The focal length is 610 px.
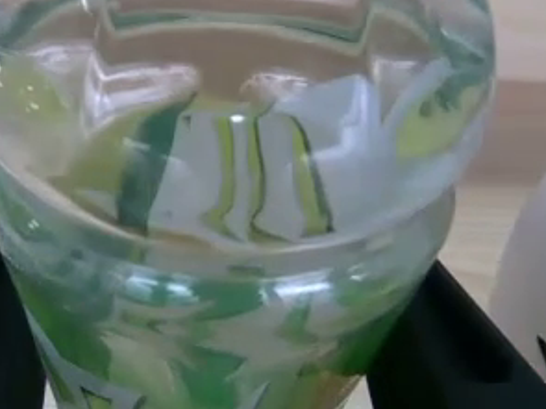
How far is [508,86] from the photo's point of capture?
0.53 meters

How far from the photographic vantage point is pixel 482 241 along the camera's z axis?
39.4 cm

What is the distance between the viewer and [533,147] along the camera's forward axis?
1.557ft

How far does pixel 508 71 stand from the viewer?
53.6 centimetres
